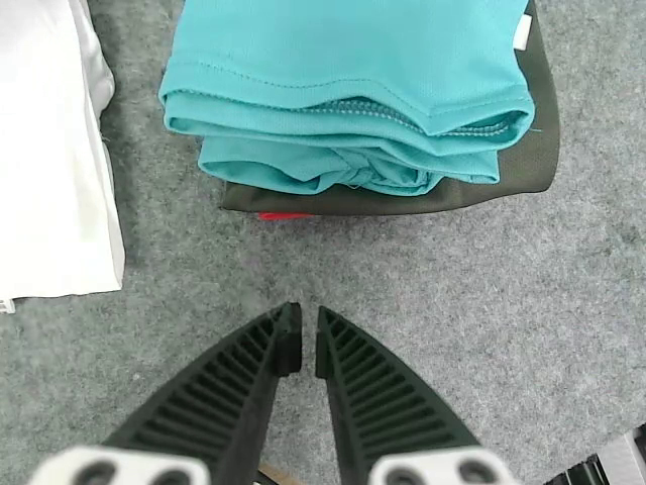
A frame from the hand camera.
[INFO] depth of the folded teal shirt at pixel (x=343, y=60): 7.1 inches
[INFO] point (x=300, y=414) camera range: 8.8 inches
[INFO] the black shirt at pixel (x=404, y=202) z distance from camera: 8.3 inches
[INFO] distance from camera to point (x=470, y=378): 9.6 inches
[INFO] point (x=69, y=76) depth value: 7.8 inches
[INFO] point (x=214, y=19) / point (x=470, y=378) distance: 8.3 inches
[INFO] the folded teal shirt at pixel (x=343, y=60) to the black shirt at pixel (x=404, y=202) dist: 2.7 inches
